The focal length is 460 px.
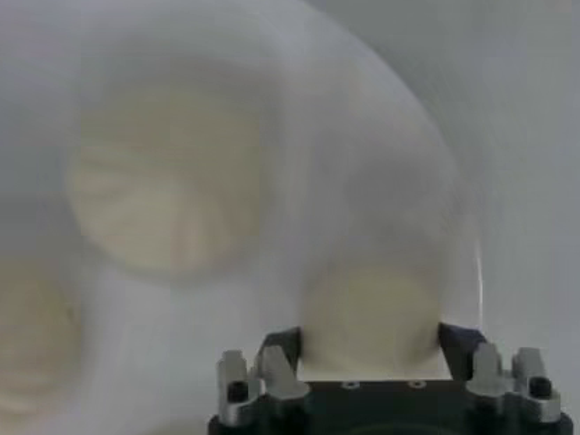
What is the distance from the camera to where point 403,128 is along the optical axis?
0.22 metres

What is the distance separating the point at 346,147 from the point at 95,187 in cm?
11.3

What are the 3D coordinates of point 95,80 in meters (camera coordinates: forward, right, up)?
(0.202, -0.079, 0.056)

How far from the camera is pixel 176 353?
0.22 meters

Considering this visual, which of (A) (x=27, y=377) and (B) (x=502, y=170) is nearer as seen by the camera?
(A) (x=27, y=377)

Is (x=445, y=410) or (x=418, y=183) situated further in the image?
(x=418, y=183)

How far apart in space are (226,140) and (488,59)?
162 millimetres

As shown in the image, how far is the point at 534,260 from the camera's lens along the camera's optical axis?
27.3 cm

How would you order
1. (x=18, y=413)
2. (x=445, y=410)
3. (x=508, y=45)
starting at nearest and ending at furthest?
(x=445, y=410), (x=18, y=413), (x=508, y=45)

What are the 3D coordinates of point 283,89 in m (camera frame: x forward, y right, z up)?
(0.218, -0.002, 0.059)

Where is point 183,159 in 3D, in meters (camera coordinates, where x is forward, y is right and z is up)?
(0.215, -0.047, 0.026)

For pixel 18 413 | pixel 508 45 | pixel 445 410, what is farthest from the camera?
pixel 508 45

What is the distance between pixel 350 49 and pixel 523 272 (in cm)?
17.2

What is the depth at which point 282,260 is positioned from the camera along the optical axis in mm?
228

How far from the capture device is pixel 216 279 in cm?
22.2

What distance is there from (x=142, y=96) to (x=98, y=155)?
0.102 ft

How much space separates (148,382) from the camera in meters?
0.22

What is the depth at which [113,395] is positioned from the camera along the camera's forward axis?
213mm

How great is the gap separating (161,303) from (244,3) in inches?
5.39

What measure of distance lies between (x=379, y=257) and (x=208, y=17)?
13.6 cm

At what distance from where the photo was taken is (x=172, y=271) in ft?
0.71

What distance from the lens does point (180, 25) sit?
0.20 meters

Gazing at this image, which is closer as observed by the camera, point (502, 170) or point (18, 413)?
point (18, 413)
